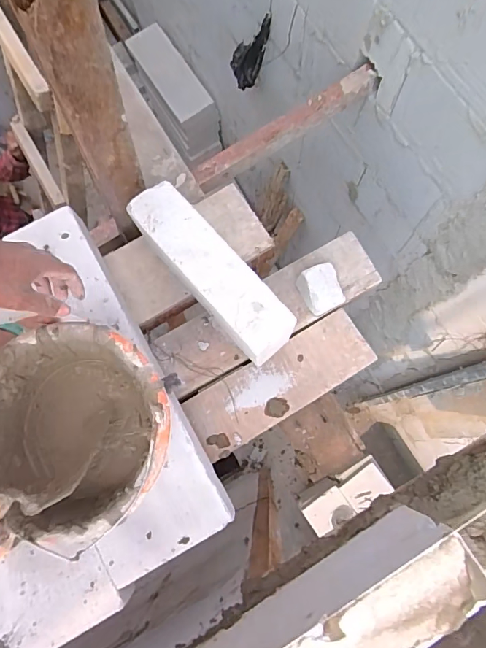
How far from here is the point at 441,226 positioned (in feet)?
3.534

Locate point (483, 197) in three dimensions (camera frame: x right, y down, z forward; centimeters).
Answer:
(49.5, -26.1, 90.1)

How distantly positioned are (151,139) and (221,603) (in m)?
0.903

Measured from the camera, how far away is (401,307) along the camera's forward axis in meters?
1.516

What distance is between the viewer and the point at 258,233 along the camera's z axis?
820 millimetres

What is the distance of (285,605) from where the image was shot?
0.557m

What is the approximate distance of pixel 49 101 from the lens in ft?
3.192

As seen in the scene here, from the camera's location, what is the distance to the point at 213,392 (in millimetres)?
781

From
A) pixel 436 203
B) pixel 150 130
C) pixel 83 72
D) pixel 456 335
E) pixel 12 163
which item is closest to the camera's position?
pixel 83 72

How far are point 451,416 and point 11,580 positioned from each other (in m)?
1.478

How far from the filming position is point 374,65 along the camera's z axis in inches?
39.44

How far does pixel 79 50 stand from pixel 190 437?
527mm

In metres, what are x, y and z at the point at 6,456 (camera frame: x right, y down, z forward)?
(-0.310, 0.174, 0.573)

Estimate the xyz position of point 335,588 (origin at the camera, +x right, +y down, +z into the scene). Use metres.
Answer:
(0.109, 0.313, 0.518)

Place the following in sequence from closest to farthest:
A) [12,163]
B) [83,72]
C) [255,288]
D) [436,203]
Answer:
[83,72]
[255,288]
[436,203]
[12,163]

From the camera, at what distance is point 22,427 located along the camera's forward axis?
1.970ft

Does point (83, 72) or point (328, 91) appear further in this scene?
point (328, 91)

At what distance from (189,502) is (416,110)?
91.9 cm

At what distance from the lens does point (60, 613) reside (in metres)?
0.643

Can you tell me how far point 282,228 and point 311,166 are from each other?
0.334 meters

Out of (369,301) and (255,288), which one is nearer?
(255,288)

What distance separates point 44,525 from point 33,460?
0.103 meters

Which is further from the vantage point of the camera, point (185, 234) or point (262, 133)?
point (262, 133)
